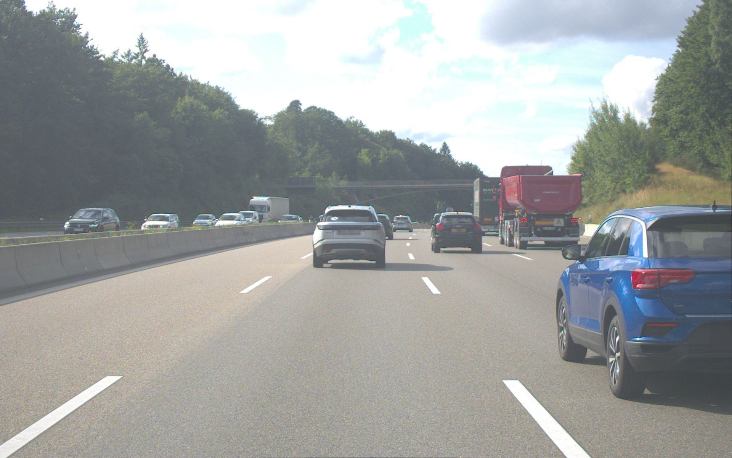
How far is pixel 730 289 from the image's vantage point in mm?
8499

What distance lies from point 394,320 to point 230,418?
8.57 meters

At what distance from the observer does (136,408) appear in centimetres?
1001

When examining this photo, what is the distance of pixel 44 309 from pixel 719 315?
12.9 meters

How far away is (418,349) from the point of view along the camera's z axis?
1438 cm

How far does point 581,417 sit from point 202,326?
8.17 meters

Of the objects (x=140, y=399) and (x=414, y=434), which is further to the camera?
(x=140, y=399)

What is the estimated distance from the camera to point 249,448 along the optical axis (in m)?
8.28

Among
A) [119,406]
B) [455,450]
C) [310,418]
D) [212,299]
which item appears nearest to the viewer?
[455,450]

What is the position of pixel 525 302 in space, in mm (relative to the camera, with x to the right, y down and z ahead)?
(2654, 1273, 21419)

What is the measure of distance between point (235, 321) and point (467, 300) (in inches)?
214

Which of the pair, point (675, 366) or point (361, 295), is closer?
point (675, 366)

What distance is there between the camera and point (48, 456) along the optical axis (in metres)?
8.12

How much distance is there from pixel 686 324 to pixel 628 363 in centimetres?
149

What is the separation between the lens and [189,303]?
21.0 m

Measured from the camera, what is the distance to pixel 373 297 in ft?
73.9

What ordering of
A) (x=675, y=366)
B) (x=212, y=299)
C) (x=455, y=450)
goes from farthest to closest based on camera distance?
(x=212, y=299), (x=675, y=366), (x=455, y=450)

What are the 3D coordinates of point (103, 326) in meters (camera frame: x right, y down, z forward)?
(-3.35, 1.31, 16.84)

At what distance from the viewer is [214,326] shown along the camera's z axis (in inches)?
662

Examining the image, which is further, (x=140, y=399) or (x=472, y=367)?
(x=472, y=367)

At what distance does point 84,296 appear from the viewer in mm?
22593

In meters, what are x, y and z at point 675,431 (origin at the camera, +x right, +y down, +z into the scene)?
(2.18, 1.43, 9.13)

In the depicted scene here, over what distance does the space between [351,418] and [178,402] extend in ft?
5.01
